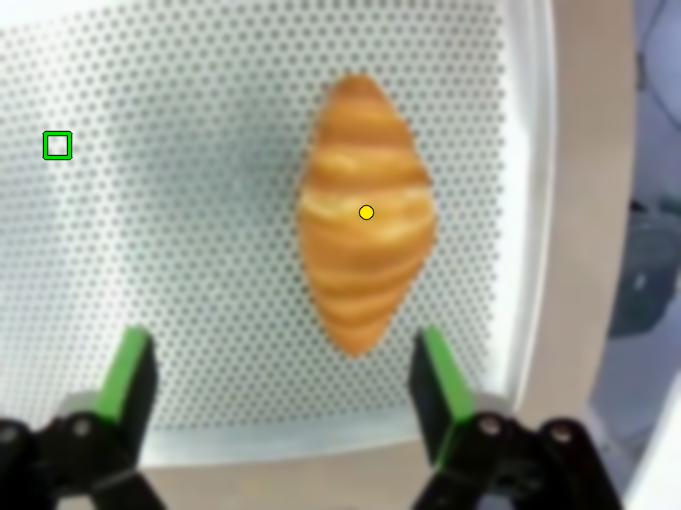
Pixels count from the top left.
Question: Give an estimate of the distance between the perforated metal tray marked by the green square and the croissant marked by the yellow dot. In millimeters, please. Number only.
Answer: 165

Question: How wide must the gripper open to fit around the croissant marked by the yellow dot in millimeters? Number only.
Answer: 68

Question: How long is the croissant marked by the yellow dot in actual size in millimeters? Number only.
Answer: 142

